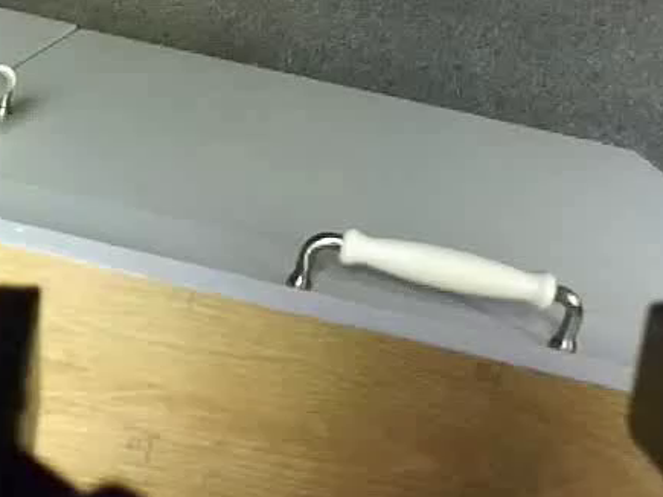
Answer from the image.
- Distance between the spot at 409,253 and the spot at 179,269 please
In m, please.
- They're about 0.117 m apart.
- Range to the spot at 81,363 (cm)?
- 42.1 cm, roughly.
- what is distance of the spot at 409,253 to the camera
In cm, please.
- 50.2 cm, roughly.
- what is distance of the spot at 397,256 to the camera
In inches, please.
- The depth is 19.6 in.
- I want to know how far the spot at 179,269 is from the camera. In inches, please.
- I'd say 16.9 in.
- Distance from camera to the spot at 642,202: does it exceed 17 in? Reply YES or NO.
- YES
